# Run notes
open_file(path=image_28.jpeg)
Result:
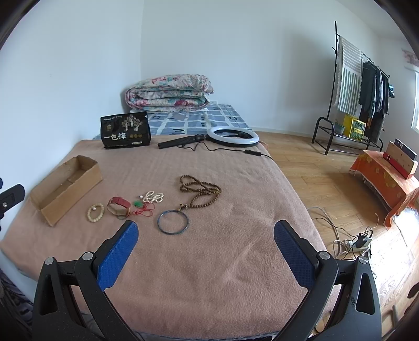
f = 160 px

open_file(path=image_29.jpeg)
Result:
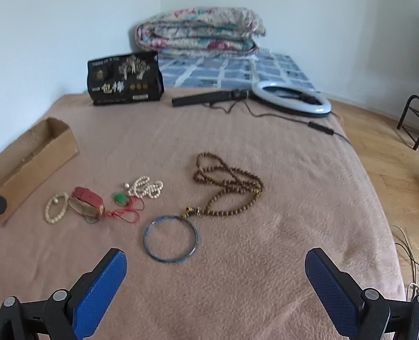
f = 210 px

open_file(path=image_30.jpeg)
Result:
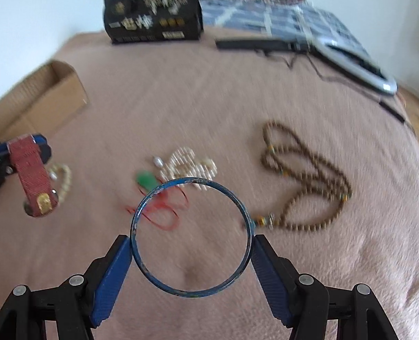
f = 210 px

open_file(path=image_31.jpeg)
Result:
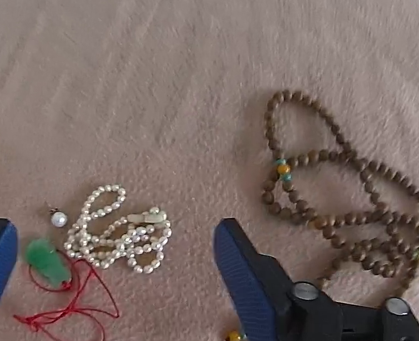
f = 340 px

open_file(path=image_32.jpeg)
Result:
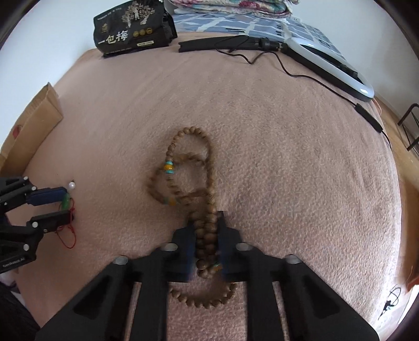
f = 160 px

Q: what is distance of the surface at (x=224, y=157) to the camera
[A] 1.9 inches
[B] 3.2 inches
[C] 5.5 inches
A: [C] 5.5 inches
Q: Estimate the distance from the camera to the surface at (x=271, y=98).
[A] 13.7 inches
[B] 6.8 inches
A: [B] 6.8 inches
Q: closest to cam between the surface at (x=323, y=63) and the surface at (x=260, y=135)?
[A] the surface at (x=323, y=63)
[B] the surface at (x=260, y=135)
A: [B] the surface at (x=260, y=135)
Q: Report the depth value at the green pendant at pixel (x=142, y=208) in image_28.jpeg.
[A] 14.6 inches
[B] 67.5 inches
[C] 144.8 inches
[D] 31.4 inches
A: [A] 14.6 inches
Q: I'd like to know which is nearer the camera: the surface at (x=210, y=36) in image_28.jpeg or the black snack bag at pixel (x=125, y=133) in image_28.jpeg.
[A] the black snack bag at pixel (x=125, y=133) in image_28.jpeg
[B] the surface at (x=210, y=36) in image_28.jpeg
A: [A] the black snack bag at pixel (x=125, y=133) in image_28.jpeg
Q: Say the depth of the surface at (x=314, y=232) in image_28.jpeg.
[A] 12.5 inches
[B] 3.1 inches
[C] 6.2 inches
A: [A] 12.5 inches
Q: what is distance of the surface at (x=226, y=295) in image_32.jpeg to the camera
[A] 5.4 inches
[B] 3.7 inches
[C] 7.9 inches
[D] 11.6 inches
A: [B] 3.7 inches
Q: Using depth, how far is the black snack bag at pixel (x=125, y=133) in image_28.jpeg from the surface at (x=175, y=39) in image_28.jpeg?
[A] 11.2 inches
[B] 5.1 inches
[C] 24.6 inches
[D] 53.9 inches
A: [D] 53.9 inches
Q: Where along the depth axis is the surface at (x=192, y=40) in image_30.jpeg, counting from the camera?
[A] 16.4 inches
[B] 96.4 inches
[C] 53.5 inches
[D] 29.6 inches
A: [A] 16.4 inches
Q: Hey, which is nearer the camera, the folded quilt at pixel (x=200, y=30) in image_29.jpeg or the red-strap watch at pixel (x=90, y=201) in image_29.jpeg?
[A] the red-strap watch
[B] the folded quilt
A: [A] the red-strap watch
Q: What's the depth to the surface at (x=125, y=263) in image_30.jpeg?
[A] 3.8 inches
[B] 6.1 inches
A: [A] 3.8 inches
